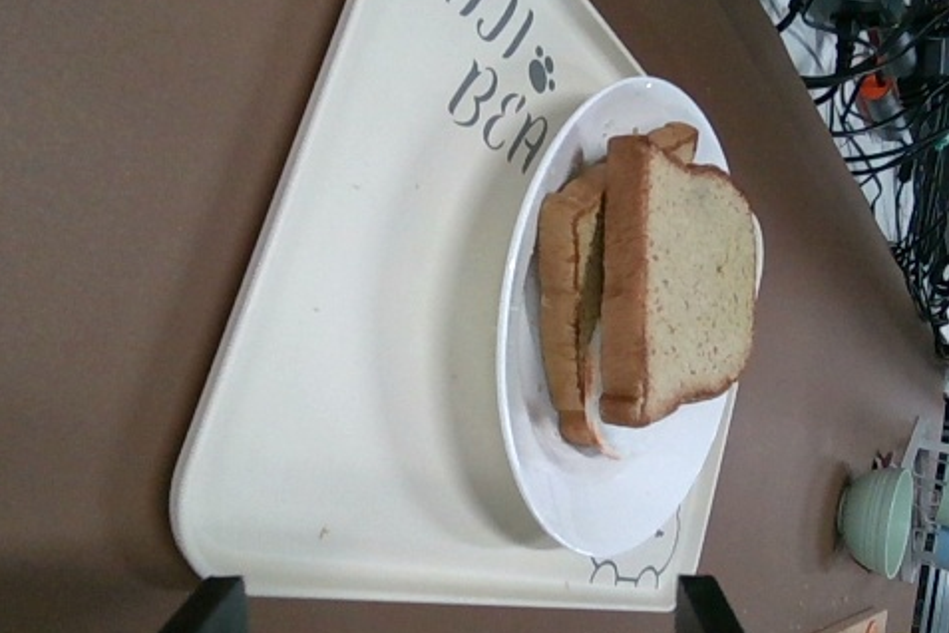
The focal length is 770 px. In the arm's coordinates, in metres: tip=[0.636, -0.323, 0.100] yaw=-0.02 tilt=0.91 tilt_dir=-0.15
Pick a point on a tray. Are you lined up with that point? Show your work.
Tray: at (343, 472)
Going straight down, the gripper lands at: (208, 480)
Error right in the image ~ 0.050 m
Error up in the image ~ -0.015 m
Image right, in the arm's axes = (cos(yaw), sin(yaw)) = (cos(-0.02), sin(-0.02)) = (1.000, -0.020)
Image up, in the arm's axes = (-sin(yaw), cos(yaw)) = (0.020, 1.000)
Move = error right * image right + error up * image up = 0.050 * (1.000, -0.020) + (-0.015) * (0.020, 1.000) = (0.050, -0.016) m
Target = tip + move = (0.636, -0.323) + (0.050, -0.016) = (0.686, -0.339) m
Length of the move = sqrt(0.050**2 + (-0.016)**2) = 0.052 m
Lined up (within 0.02 m)? 0.052 >= 0.02, so no
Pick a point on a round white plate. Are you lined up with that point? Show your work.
Round white plate: at (599, 504)
Going straight down, the gripper lands at: (208, 480)
Error right in the image ~ 0.183 m
Error up in the image ~ -0.072 m
Image right, in the arm's axes = (cos(yaw), sin(yaw)) = (cos(-0.02), sin(-0.02)) = (1.000, -0.020)
Image up, in the arm's axes = (-sin(yaw), cos(yaw)) = (0.020, 1.000)
Move = error right * image right + error up * image up = 0.183 * (1.000, -0.020) + (-0.072) * (0.020, 1.000) = (0.182, -0.076) m
Target = tip + move = (0.636, -0.323) + (0.182, -0.076) = (0.818, -0.399) m
Length of the move = sqrt(0.182**2 + (-0.076)**2) = 0.197 m
Lined up (within 0.02 m)? 0.197 >= 0.02, so no
